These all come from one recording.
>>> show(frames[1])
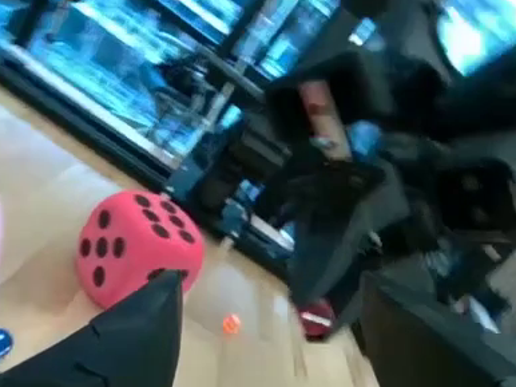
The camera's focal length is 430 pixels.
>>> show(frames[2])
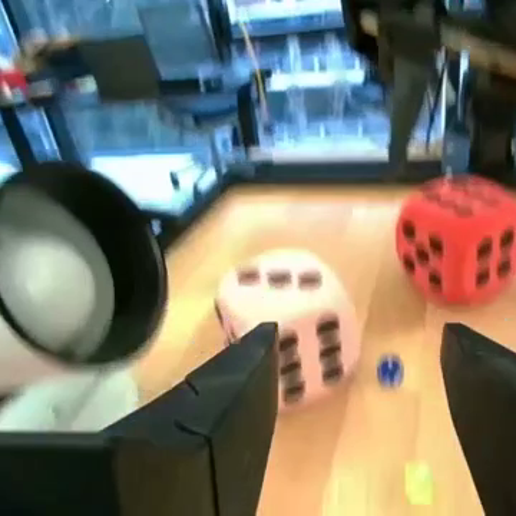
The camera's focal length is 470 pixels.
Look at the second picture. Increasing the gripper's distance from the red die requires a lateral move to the left.
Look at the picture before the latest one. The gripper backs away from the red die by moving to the right.
